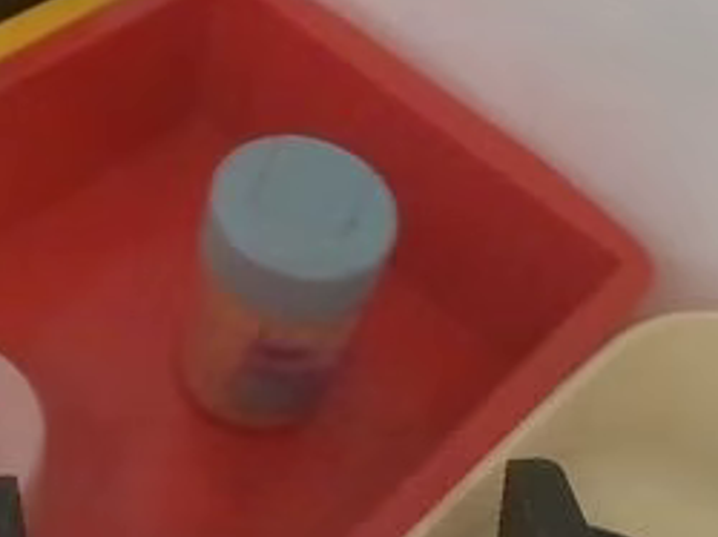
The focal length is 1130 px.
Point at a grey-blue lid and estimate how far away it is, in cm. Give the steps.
Location: (300, 234)
Edges: (213, 185), (380, 269)
Apparent size = sqrt((380 - 213)^2 + (269 - 185)^2) = 187 px
Real size: about 4.8 cm
Depth = focal length * real size / apparent size = 1130 * 4.8 / 187 = 29.0 cm
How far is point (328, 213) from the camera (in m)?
0.29
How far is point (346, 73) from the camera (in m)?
0.36
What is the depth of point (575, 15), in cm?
32.7
